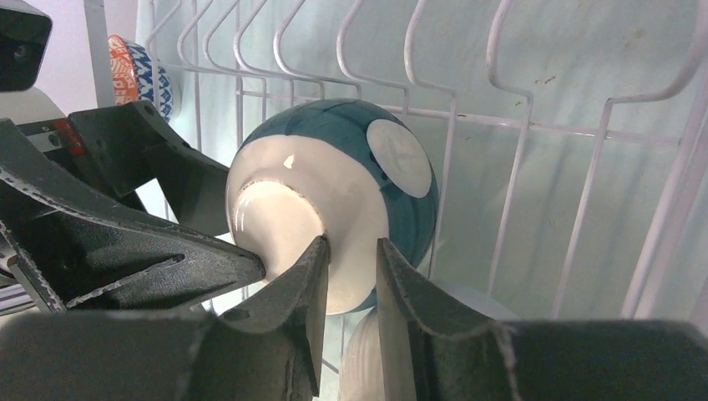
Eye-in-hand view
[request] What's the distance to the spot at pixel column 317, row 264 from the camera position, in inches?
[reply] 4.3 in
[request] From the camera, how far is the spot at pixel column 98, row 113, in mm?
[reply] 211 mm
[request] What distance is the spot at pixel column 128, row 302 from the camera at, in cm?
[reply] 16.9 cm
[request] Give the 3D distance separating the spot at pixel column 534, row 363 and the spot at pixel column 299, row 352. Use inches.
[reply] 1.7 in
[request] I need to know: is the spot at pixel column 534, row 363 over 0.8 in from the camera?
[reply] yes
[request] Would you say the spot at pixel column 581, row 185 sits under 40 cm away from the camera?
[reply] yes
